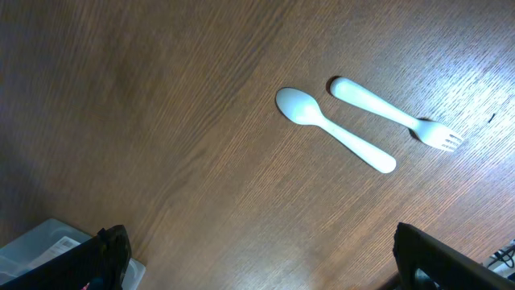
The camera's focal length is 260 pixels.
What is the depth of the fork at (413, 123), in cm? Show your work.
Actual size ≈ 15.8 cm
Edges: (331, 83), (458, 146)
Size in the image = √((458 − 331)² + (146 − 83)²) = 142 px
Distance from the camera = focal length × actual size ÷ size in the image = 260 × 15.8 ÷ 142 = 28.9 cm
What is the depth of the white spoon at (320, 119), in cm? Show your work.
Actual size ≈ 15.7 cm
Edges: (277, 94), (395, 163)
Size in the image = √((395 − 277)² + (163 − 94)²) = 137 px
Distance from the camera = focal length × actual size ÷ size in the image = 260 × 15.7 ÷ 137 = 29.8 cm
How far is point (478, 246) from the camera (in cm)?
33.0
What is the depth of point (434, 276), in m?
0.074
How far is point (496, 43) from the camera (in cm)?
25.2
